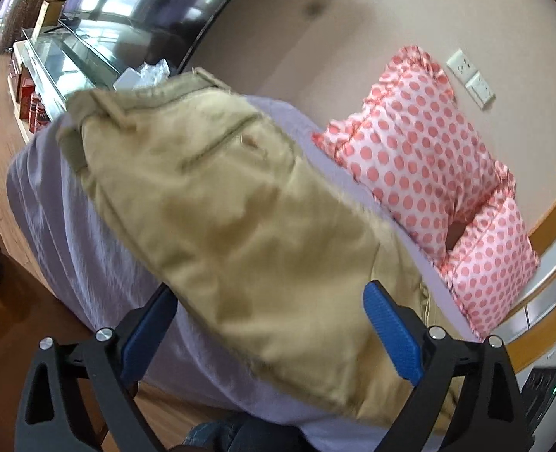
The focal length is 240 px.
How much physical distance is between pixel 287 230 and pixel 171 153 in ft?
0.268

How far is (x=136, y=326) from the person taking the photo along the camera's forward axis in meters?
0.069

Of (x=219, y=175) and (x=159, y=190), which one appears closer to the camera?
(x=159, y=190)

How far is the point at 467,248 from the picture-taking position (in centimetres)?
54.0

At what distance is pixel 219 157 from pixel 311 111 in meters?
0.569

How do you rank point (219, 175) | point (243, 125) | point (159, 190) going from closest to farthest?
1. point (159, 190)
2. point (219, 175)
3. point (243, 125)

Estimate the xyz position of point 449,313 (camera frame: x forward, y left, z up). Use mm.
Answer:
(399, -380, -196)

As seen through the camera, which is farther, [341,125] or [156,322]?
[341,125]

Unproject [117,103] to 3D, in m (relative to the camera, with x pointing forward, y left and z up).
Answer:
(0.109, 0.100, 0.076)

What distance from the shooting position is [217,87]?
0.208 metres

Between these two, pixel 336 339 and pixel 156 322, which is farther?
pixel 336 339

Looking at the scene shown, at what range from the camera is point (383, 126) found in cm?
44.3

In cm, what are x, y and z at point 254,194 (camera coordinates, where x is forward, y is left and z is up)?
(14.0, 1.4, 1.9)

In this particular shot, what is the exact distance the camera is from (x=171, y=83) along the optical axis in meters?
0.174

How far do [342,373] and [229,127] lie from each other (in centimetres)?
17.9

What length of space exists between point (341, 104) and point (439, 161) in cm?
30.7

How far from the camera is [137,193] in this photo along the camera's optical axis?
9.5 cm

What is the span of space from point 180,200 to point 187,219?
10 millimetres

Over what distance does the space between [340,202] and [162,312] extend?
0.154 m

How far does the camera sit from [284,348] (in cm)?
9.7

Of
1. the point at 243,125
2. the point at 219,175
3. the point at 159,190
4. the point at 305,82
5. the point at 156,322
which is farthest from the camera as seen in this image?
the point at 305,82

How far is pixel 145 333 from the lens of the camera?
0.072 meters

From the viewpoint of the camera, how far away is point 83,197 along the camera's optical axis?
11.7 cm
